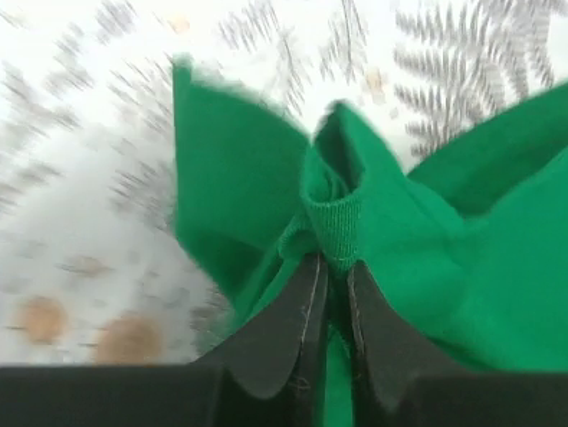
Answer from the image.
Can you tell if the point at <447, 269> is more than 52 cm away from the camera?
no

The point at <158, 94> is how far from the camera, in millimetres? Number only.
261

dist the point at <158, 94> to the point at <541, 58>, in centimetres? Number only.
21.5

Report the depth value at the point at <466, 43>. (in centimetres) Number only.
29.9

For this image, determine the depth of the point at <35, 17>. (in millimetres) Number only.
247

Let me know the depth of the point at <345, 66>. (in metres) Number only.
0.283

